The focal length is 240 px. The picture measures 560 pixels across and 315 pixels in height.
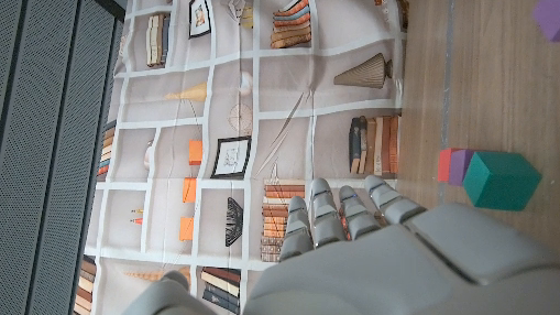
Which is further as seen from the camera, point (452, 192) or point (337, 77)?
point (337, 77)

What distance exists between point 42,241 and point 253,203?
125.2 centimetres

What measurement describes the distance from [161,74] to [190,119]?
19.1cm

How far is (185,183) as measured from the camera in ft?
2.182

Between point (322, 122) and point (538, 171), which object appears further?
point (322, 122)

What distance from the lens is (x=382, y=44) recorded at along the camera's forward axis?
22.99 inches

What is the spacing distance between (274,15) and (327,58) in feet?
0.615

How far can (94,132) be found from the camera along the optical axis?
1.434 m

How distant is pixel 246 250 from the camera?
1.916ft

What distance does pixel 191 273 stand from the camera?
606 millimetres

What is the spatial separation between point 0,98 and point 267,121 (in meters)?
1.202

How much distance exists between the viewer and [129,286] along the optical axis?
25.25 inches

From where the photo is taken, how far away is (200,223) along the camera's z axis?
0.631 metres

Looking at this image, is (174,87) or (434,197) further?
(174,87)

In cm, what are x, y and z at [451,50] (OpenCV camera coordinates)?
(20.2, -11.5, 29.1)

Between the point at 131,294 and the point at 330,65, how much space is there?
752 mm

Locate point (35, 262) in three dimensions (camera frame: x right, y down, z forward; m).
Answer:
(-1.145, 0.458, 1.162)

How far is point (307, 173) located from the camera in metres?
0.580

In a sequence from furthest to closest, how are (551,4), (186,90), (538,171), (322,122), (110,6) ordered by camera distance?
(110,6), (186,90), (322,122), (538,171), (551,4)

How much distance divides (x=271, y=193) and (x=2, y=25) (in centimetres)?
133.6

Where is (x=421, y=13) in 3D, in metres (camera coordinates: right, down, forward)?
(0.255, -0.234, 0.451)

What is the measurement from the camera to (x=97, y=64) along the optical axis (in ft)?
4.790

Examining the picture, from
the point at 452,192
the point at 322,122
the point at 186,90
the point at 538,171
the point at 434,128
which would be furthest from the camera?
the point at 186,90
